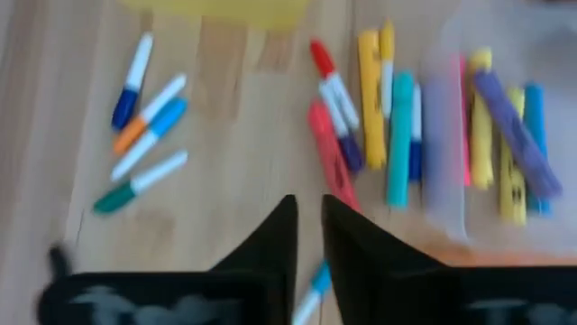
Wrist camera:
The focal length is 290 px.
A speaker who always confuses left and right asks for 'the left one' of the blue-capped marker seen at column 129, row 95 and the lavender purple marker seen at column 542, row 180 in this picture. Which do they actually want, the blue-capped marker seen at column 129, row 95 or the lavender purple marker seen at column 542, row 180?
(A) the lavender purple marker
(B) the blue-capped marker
A
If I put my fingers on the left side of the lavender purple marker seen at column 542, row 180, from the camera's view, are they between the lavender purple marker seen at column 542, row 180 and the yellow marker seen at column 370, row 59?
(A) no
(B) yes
B
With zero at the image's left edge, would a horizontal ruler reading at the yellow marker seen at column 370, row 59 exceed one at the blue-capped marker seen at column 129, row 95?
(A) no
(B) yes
B
